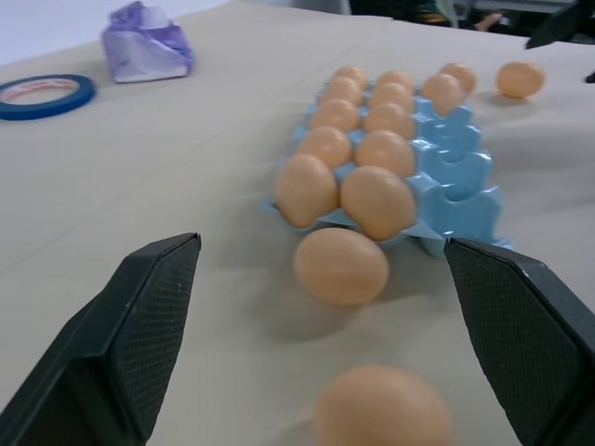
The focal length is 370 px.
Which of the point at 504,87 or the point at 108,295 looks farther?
the point at 504,87

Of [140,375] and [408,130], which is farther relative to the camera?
[408,130]

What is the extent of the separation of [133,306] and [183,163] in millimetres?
256

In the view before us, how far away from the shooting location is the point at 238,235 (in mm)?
234

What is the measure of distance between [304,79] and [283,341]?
377 millimetres

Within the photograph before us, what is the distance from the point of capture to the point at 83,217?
0.24 m

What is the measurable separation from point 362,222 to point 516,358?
14.2cm

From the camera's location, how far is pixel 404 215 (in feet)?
0.67

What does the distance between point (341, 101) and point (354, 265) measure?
157mm

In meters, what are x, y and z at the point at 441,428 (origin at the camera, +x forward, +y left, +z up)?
(0.127, -0.051, -0.072)

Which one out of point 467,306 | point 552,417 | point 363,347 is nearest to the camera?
point 552,417

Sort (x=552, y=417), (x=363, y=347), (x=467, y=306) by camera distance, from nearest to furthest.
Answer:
1. (x=552, y=417)
2. (x=467, y=306)
3. (x=363, y=347)

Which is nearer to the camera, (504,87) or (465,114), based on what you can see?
(465,114)

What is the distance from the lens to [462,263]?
0.09m

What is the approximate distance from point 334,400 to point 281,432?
2.8cm

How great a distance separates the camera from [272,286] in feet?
0.66

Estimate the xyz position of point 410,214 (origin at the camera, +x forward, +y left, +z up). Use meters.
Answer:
(0.207, -0.064, 0.005)

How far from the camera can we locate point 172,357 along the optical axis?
8.1 centimetres

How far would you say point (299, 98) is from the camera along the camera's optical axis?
0.42 m

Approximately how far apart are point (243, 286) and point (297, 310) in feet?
0.11

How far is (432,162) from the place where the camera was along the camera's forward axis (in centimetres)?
25.8

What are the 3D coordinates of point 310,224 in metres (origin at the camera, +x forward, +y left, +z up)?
(0.227, -0.009, -0.001)

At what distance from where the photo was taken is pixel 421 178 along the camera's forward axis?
230 millimetres
